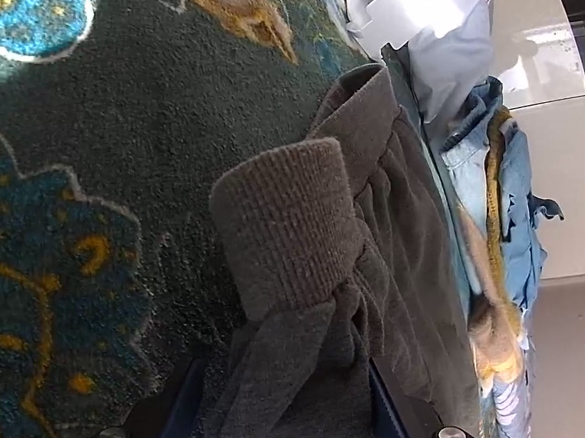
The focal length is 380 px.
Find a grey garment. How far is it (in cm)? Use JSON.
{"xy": [310, 336], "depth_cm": 10.5}
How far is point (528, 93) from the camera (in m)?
1.31
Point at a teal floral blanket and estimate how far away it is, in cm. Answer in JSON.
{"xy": [36, 45], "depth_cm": 8.7}
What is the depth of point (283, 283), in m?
0.11
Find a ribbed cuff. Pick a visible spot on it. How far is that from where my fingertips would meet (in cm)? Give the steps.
Where the fingertips would meet: pixel (277, 363), depth ≈ 13.1 cm
Ribbed cuff: pixel (283, 215), depth ≈ 10.1 cm
Forward = object depth − fingertip depth = 10.1 − 13.1 = -3.0 cm
Right of the fingertips ≈ 0.2 cm
Down from the fingertips ≈ -4.9 cm
Straight-line distance = √(forward² + right² + down²) = √((-3.0)² + 0.2² + (-4.9)²) = 5.7 cm
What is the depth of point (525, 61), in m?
1.22
